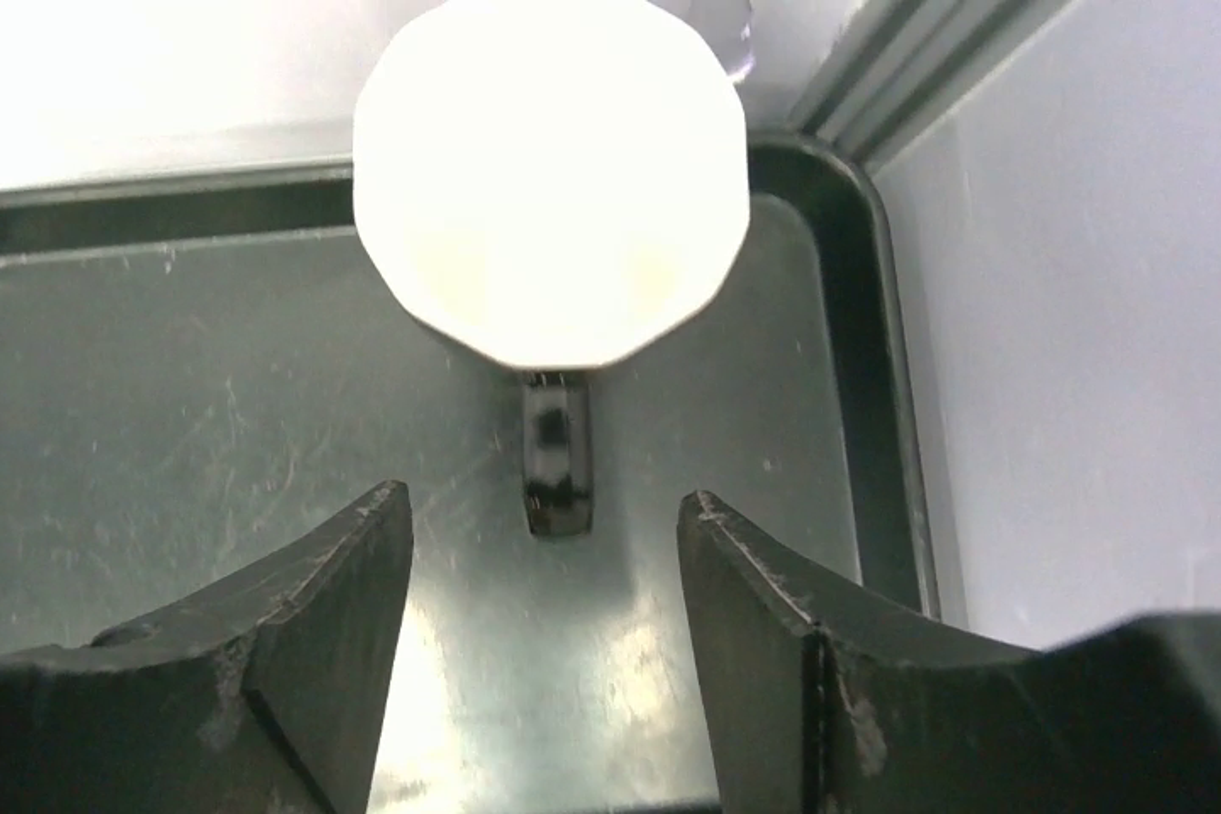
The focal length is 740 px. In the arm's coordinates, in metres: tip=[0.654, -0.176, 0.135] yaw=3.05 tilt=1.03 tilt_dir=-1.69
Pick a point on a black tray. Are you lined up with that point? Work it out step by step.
Black tray: at (100, 390)
Going straight down, the gripper lands at: (541, 506)
Error right in the picture ≈ -0.152 m
Error up in the picture ≈ 0.042 m
Picture right, in the arm's axes = (cos(yaw), sin(yaw)) = (cos(3.05), sin(3.05)) = (-0.996, 0.091)
Picture up, in the arm's axes = (-sin(yaw), cos(yaw)) = (-0.091, -0.996)
Move = error right × picture right + error up × picture up = -0.152 × (-0.996, 0.091) + 0.042 × (-0.091, -0.996) = (0.148, -0.056) m
Goal = tip + move = (0.654, -0.176) + (0.148, -0.056) = (0.802, -0.232) m
Distance to move = √(0.148² + (-0.056)²) = 0.158 m
Lined up (within 0.02 m)? 0.158 ≥ 0.02, so no
